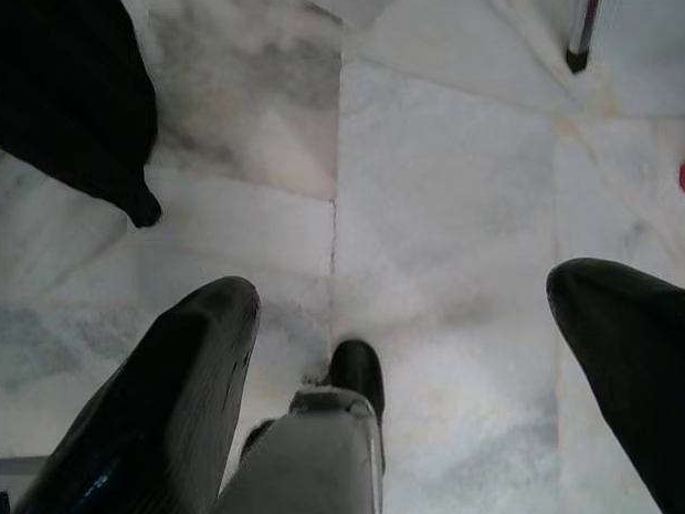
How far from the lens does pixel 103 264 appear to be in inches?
25.18

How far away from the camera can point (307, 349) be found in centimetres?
62.7

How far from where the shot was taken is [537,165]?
0.66 metres

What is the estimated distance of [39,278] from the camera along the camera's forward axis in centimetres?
63.9

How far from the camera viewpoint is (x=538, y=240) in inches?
25.45

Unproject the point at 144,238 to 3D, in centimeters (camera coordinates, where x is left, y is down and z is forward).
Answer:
(29.0, -2.7, 64.4)

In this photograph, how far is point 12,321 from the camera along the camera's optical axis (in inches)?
24.91

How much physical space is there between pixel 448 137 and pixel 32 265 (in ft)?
2.09

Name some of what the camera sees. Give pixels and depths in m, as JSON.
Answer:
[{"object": "marble floor", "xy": [450, 193], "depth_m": 0.651}]

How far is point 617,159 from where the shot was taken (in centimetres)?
66.2

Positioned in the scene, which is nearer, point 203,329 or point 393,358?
point 203,329

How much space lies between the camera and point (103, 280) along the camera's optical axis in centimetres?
63.7

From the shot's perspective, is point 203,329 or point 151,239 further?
point 151,239

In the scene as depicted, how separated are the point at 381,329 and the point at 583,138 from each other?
16.34 inches

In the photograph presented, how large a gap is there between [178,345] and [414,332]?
584 millimetres

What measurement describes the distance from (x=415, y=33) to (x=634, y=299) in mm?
699

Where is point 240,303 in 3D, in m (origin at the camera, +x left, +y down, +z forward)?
(0.021, 0.009, 0.090)
